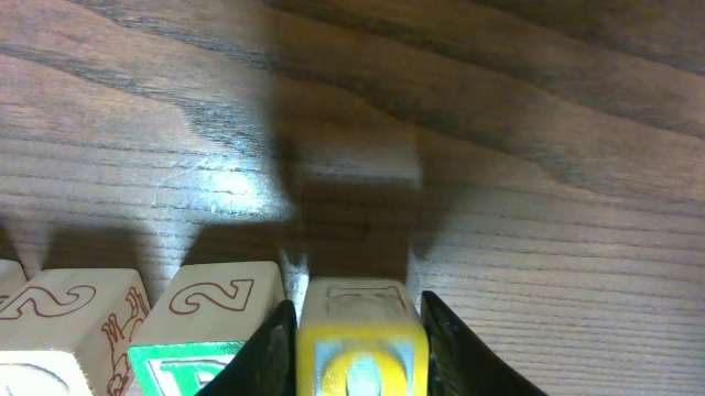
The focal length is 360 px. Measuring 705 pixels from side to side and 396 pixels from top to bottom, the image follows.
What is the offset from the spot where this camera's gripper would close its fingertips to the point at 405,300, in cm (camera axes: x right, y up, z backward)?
(1.5, 0.7, -0.1)

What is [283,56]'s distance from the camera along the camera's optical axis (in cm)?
8.2

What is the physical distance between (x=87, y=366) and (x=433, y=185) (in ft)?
0.31

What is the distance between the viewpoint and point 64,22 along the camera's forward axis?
7.8 centimetres

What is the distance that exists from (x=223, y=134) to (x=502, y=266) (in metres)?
0.09

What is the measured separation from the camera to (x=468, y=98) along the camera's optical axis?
0.286ft

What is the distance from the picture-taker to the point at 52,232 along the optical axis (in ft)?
0.33

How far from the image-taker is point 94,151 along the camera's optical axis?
9.1 cm

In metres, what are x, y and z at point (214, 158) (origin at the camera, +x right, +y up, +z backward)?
(-0.035, 0.010, -0.092)

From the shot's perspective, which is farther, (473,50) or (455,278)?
(455,278)

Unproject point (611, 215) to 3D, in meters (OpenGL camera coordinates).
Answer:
(0.076, -0.005, -0.102)

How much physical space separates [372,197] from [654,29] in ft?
0.25

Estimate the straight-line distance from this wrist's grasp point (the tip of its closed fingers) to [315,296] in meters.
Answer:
0.01

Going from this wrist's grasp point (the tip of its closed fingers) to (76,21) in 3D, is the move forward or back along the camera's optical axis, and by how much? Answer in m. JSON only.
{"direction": "back", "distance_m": 0.017}

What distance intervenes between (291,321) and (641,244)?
105mm

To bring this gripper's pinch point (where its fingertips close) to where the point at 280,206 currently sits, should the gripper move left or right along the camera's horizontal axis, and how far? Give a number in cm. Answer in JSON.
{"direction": "left", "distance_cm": 1.9}

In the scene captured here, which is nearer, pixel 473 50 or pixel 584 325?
pixel 473 50

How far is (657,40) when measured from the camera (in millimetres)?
82

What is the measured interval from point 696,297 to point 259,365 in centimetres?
13.9

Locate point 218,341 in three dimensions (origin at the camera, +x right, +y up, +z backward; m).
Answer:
(-0.029, -0.033, -0.080)

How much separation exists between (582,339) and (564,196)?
5.9cm

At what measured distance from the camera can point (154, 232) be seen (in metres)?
0.10

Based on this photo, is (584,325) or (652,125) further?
(584,325)

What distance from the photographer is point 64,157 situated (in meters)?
0.09

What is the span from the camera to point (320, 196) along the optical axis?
0.10 m
